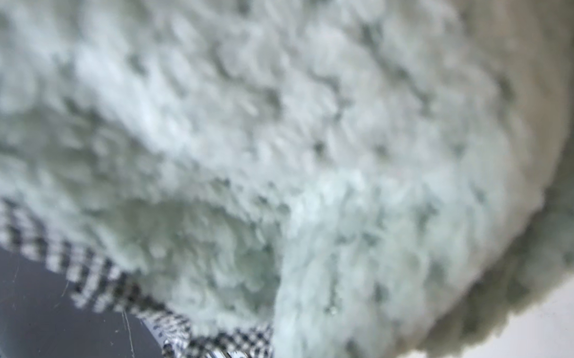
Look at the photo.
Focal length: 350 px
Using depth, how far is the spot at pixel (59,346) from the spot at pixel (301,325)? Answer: 67 centimeters
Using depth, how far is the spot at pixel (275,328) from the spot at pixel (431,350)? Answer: 4 centimeters
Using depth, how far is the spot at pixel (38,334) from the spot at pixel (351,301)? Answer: 71 centimeters
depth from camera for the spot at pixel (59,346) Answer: 60 centimeters
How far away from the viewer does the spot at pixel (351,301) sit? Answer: 7 centimeters
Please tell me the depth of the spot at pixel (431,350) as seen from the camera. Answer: 8 centimeters
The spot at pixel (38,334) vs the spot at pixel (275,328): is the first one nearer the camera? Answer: No
